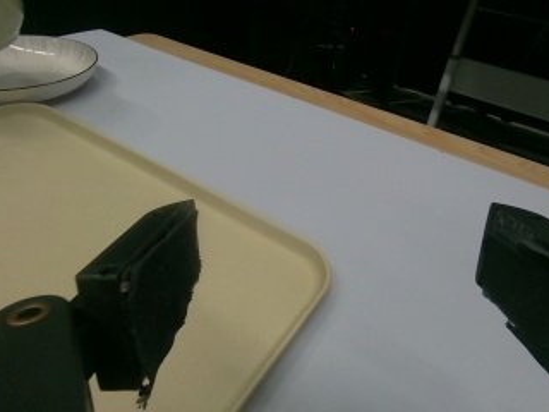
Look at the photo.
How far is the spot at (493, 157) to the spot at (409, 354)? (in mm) Just about 328 millimeters.
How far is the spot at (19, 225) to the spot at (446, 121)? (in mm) Just about 1935 millimeters.
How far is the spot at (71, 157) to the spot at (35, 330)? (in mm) Just about 327 millimeters.
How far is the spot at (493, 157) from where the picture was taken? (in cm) 43.9 centimeters.
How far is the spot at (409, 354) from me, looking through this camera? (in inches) Approximately 8.5 inches.
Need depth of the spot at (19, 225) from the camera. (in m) It's about 0.278 meters away.
